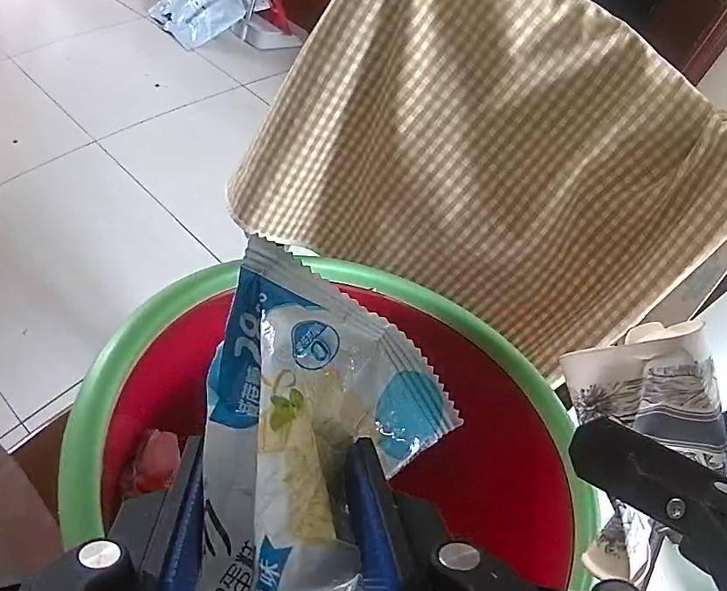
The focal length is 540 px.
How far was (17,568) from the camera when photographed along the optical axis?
0.561 ft

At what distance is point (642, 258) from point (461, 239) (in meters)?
0.162

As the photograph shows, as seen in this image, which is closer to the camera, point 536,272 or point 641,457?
point 641,457

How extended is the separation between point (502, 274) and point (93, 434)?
1.246ft

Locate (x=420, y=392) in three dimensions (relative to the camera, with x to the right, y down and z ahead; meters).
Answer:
(0.015, 0.024, 0.133)

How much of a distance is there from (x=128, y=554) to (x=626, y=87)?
43.6 centimetres

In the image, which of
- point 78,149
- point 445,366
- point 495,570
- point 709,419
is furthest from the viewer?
point 78,149

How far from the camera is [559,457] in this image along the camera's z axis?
0.859 ft

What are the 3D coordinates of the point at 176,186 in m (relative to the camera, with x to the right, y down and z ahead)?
(-0.481, -0.290, 1.328)

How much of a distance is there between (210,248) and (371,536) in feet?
4.041

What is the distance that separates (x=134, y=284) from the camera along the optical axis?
1111 mm

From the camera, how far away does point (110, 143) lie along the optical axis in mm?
1329

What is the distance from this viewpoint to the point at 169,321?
21.0 centimetres

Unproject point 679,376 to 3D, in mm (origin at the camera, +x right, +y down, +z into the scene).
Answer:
(98, 23, 144)

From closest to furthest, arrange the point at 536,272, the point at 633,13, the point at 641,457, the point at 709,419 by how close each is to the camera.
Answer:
1. the point at 641,457
2. the point at 709,419
3. the point at 536,272
4. the point at 633,13

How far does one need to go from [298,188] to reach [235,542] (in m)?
0.456

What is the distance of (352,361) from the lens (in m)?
0.124

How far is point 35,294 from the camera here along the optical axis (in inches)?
39.33

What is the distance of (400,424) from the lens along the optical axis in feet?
0.421

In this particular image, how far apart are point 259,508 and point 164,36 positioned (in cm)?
205.3

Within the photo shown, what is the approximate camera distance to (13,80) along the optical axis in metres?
1.345

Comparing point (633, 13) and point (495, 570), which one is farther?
point (633, 13)

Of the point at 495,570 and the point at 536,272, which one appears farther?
the point at 536,272
